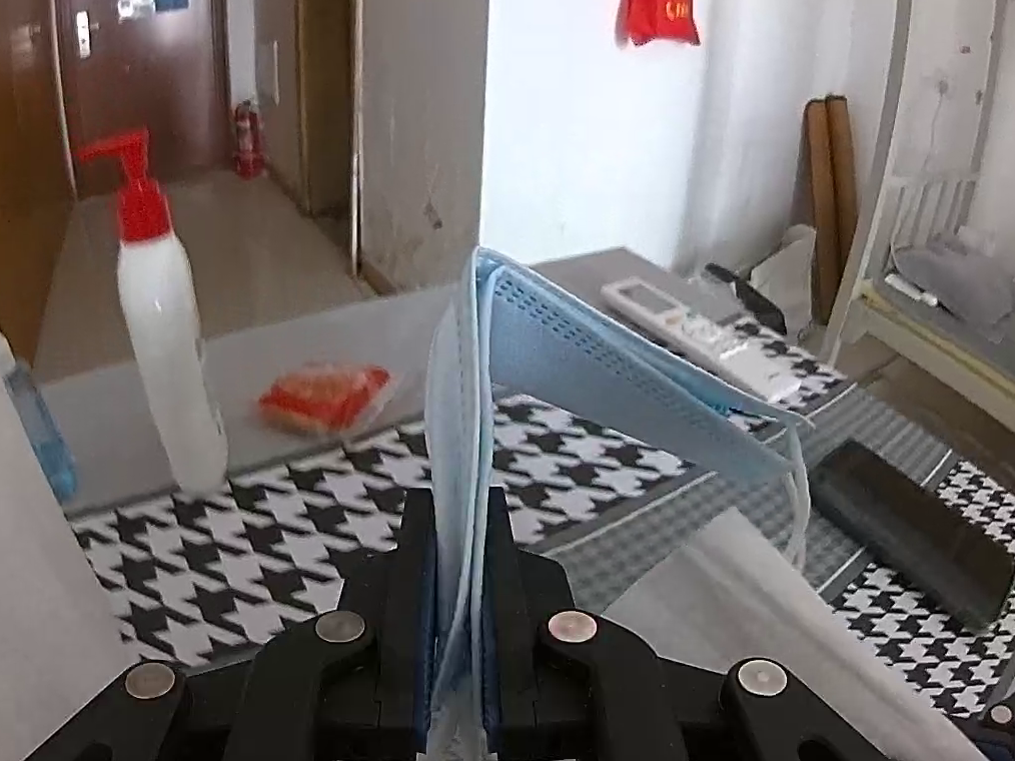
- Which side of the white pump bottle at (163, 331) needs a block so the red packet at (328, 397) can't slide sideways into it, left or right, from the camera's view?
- right
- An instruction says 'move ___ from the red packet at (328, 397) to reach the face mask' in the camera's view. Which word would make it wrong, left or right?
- left
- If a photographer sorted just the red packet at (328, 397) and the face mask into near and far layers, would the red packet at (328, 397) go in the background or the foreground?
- the background
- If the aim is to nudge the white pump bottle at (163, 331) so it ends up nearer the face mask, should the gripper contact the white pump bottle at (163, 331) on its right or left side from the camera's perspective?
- left
